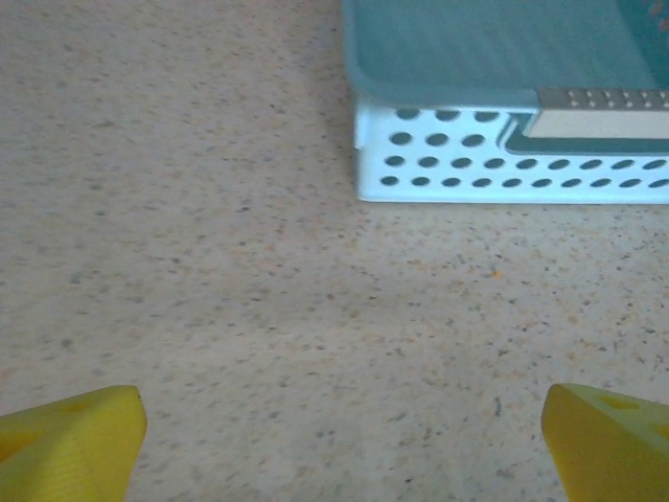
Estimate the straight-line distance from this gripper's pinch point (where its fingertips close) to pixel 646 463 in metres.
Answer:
0.056

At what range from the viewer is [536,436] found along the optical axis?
0.169m

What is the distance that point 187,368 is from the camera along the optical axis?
0.178m

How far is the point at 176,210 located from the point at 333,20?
0.174 metres

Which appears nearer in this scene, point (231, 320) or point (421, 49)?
point (231, 320)

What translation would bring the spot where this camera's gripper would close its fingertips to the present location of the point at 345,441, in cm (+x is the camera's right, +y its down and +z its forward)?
(0.2, 4.2, 7.4)

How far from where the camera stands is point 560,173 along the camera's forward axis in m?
0.187

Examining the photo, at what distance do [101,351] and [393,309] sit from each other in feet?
0.435

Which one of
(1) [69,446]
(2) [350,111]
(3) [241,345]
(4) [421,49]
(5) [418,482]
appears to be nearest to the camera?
(1) [69,446]

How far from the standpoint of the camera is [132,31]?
271mm

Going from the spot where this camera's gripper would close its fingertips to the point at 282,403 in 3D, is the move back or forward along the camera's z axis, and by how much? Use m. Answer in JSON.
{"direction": "forward", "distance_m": 0.080}

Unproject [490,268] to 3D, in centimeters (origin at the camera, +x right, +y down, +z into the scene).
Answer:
(7.7, 0.6, 20.2)

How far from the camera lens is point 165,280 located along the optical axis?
195 mm

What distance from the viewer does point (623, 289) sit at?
19.9 cm

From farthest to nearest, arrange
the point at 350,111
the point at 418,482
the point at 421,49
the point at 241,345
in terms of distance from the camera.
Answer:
the point at 421,49 > the point at 350,111 > the point at 241,345 > the point at 418,482

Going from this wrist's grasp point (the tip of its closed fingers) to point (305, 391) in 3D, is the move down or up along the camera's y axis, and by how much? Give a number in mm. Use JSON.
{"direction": "down", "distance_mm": 24}

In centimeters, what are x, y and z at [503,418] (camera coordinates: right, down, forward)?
(7.1, 6.9, 17.2)

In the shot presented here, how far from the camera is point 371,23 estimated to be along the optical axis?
275 mm

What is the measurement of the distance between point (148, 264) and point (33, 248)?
0.059 meters

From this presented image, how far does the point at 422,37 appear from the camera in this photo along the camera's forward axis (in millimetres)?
270

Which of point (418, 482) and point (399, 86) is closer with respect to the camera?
point (399, 86)

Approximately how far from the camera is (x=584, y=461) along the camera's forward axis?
80mm

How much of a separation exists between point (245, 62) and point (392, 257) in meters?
0.162

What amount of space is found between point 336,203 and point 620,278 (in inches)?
5.80

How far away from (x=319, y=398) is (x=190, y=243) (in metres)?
0.099

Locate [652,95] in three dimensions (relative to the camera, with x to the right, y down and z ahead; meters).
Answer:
(0.106, -0.053, 0.135)

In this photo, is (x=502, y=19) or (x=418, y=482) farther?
(x=502, y=19)
